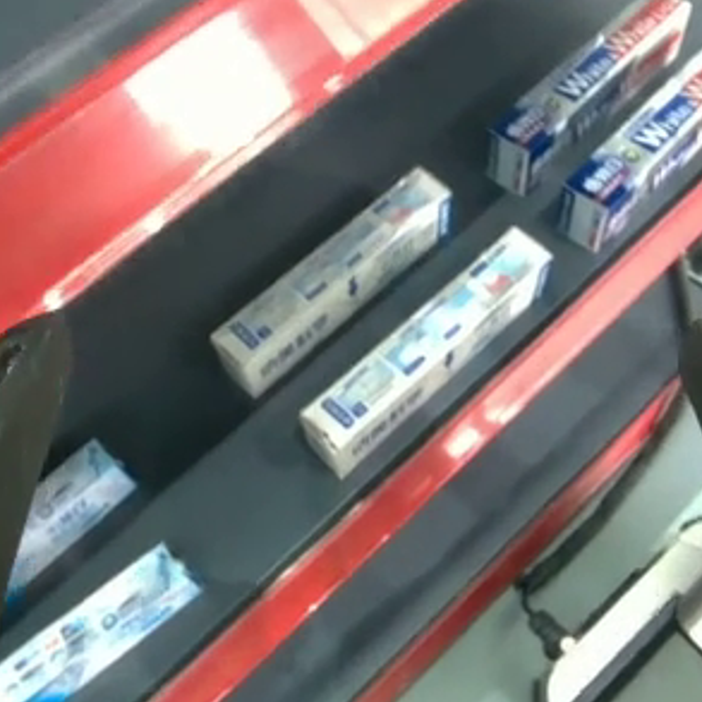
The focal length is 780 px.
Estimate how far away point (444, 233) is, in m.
0.657
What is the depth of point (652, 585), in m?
0.816
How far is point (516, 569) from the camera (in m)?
0.997
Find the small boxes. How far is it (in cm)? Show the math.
Location: (432, 346)
Endpoints: (317, 450), (543, 246)
Size in pixels = sqrt((543 - 317)^2 + (450 - 246)^2) = 304 px
Physical size ≈ 23.4 cm
Depth = focal length * physical size / size in pixels = 780 * 23.4 / 304 = 60.0 cm
